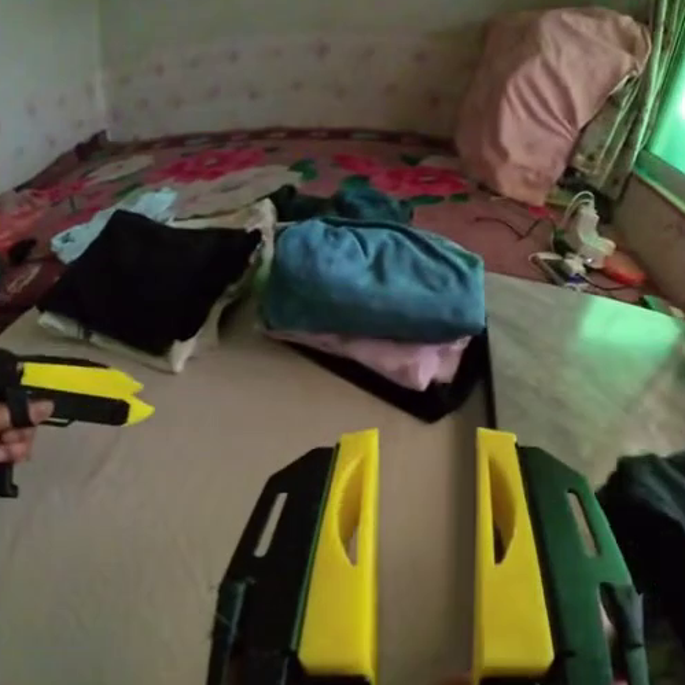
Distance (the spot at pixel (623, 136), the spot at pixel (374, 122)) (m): 1.5
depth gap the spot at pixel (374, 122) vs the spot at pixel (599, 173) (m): 1.0
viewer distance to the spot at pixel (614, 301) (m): 0.7
